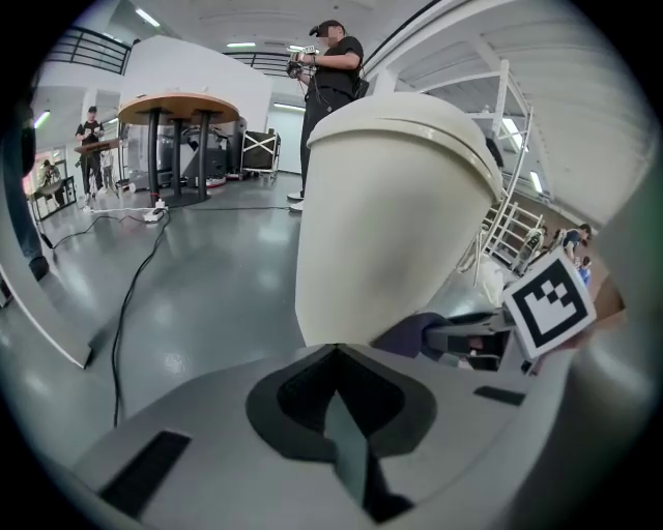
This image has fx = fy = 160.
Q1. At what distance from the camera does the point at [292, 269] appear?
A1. 549 millimetres

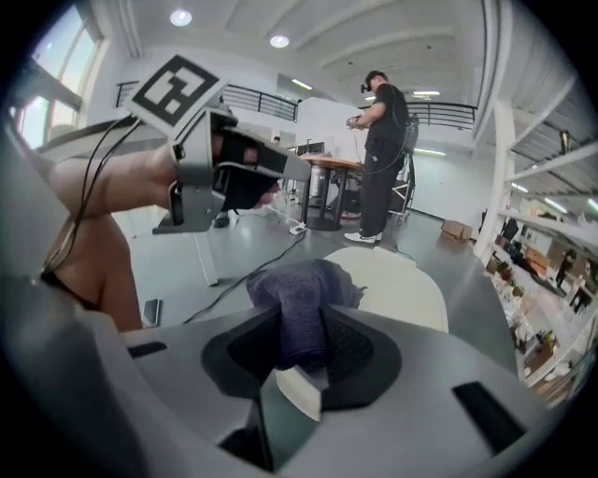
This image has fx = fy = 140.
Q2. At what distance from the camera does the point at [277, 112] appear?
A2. 4421 millimetres

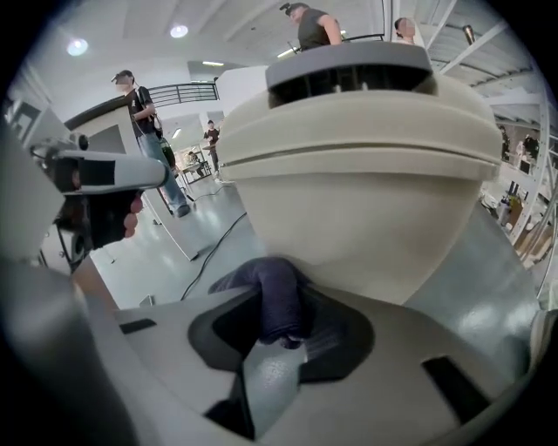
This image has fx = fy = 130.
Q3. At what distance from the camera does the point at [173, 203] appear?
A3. 1268 millimetres

